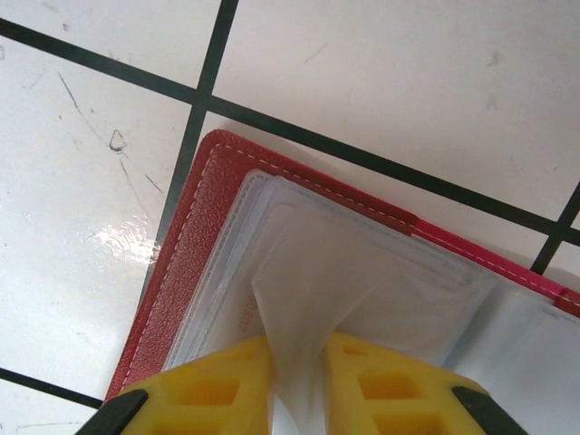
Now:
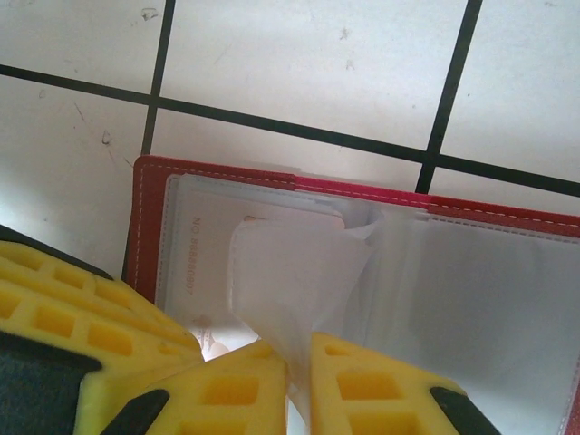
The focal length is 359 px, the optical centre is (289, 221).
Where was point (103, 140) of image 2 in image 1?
[112, 143]
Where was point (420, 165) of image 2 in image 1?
[545, 237]
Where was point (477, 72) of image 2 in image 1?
out of view
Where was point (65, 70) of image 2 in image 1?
[44, 21]
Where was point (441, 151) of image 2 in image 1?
[573, 225]
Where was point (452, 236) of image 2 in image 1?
[576, 327]
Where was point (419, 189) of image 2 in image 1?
[536, 265]
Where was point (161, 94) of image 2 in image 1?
[215, 93]
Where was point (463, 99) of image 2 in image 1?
out of view
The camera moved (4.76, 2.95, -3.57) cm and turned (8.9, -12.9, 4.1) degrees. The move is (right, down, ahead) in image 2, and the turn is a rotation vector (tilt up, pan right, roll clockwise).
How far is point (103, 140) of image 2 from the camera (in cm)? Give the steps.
Same point in image 1: (112, 143)
Lens distortion: small
Without the rotation = (112, 143) rotated by (-8.9, 12.9, -4.1) degrees = (203, 213)
Disparity in x = 203 - 103 = 100 px
Pixels from centre = 203 - 289 = -86 px
Depth = (focal length × move right - pixels from centre × move ahead) / disparity = (359 × 4.76 - (-86) × (-3.57)) / 100 = (1708.84 - 307.02) / 100 = 1401.82 / 100 = 14.0 cm
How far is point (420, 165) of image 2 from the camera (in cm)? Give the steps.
Same point in image 1: (545, 237)
Lens distortion: small
Without the rotation = (545, 237) rotated by (-8.9, 12.9, -4.1) degrees = (703, 278)
Disparity in x = 703 - 420 = 283 px
Pixels from centre = 703 - 289 = 414 px
Depth = (focal length × move right - pixels from centre × move ahead) / disparity = (359 × 4.76 - 414 × (-3.57)) / 283 = (1708.84 - (-1477.98)) / 283 = 3186.82 / 283 = 11.3 cm
